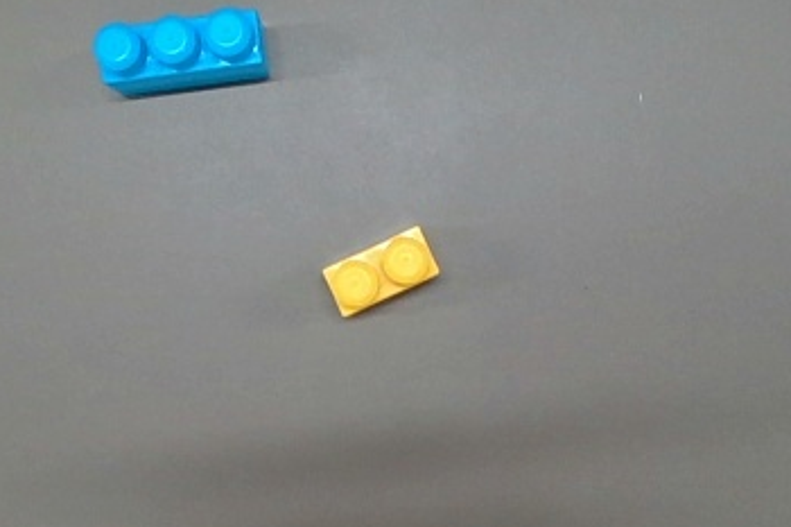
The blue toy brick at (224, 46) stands 5.1 cm high.
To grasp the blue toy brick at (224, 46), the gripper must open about 4.4 cm.
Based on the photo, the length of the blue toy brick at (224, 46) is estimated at 9.4 cm.
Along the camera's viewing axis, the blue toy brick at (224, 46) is 49.2 cm out.
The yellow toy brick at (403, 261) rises 4.4 cm from the table.
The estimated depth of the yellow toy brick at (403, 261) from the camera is 50.4 cm.
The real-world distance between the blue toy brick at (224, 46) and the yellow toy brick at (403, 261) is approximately 15.7 cm.
